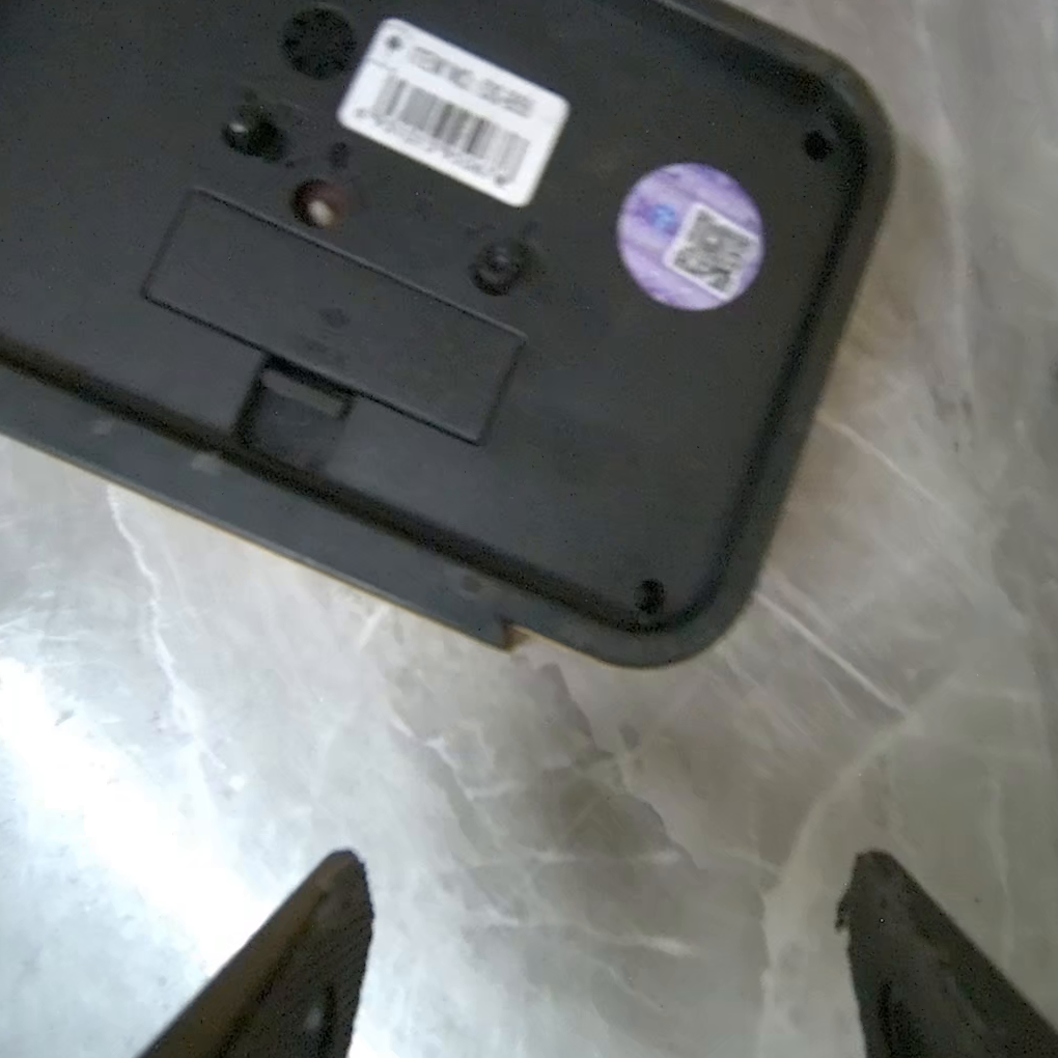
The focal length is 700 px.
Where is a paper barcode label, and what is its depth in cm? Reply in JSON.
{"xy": [433, 103], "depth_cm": 11.2}
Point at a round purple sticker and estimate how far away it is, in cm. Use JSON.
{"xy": [688, 228], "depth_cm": 11.4}
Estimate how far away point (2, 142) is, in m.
0.105
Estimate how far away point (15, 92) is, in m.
0.106
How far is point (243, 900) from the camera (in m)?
0.131
